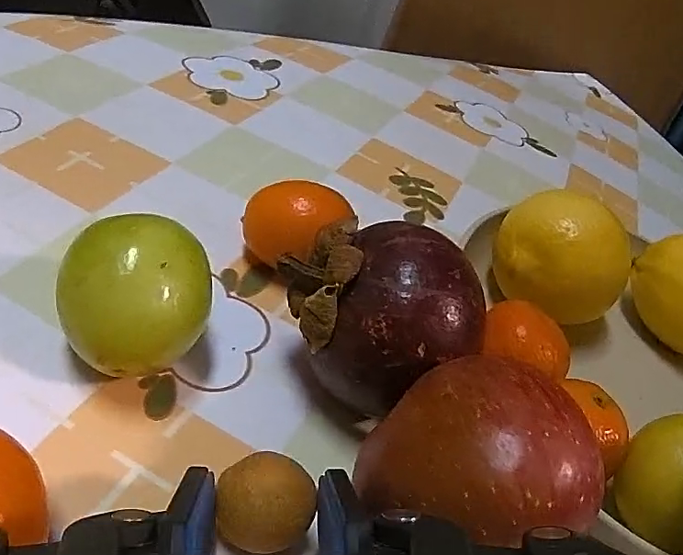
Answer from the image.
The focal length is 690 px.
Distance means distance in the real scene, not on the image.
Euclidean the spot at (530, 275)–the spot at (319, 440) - 4.3 inches
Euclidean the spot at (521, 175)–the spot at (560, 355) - 7.9 inches
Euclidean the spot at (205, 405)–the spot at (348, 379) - 1.8 inches
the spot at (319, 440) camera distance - 8.2 inches
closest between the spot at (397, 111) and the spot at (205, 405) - the spot at (205, 405)
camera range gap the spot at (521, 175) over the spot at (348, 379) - 8.3 inches
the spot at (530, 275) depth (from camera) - 10.3 inches
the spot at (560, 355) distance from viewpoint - 9.1 inches
